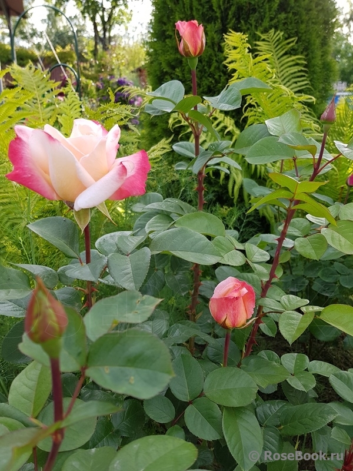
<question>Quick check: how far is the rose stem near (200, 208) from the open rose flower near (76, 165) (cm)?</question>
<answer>approximately 30.8cm</answer>
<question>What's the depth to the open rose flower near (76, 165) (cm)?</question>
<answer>approximately 41.9cm</answer>
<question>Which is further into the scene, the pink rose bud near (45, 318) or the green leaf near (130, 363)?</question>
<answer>the green leaf</answer>
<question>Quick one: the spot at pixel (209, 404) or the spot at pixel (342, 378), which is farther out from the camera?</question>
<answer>the spot at pixel (342, 378)</answer>
